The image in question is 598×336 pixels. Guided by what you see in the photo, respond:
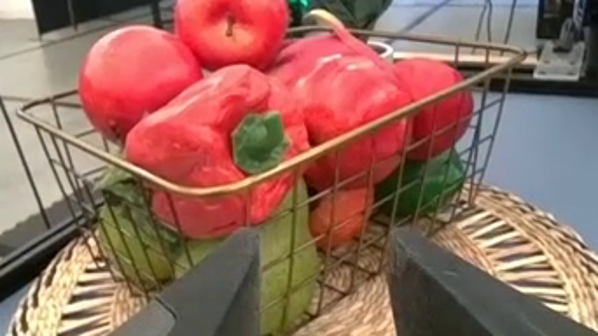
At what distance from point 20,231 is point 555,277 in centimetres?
218.6

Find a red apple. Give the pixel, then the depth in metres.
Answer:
(231,14), 0.373 metres

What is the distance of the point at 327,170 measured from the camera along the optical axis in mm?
307

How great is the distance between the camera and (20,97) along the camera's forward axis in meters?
3.730

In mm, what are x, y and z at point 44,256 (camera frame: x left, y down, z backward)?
(191, 66, -416)

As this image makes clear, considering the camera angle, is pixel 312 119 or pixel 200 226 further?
pixel 312 119

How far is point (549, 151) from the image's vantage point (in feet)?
1.767

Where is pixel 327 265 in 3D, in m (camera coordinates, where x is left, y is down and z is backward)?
(-0.018, 0.063, -0.373)

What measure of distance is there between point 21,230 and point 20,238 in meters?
0.079

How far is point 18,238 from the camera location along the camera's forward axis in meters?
2.091

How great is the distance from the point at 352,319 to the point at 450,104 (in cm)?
14.2

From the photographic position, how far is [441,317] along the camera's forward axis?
81 mm

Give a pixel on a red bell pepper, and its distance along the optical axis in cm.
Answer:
[215, 149], 24.2 cm

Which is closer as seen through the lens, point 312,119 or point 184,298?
point 184,298

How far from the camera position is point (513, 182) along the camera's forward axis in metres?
0.489

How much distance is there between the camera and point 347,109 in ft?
1.003

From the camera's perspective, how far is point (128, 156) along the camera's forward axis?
257 mm

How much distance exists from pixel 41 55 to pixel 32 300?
5.065 meters

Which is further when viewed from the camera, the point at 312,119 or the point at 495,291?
the point at 312,119
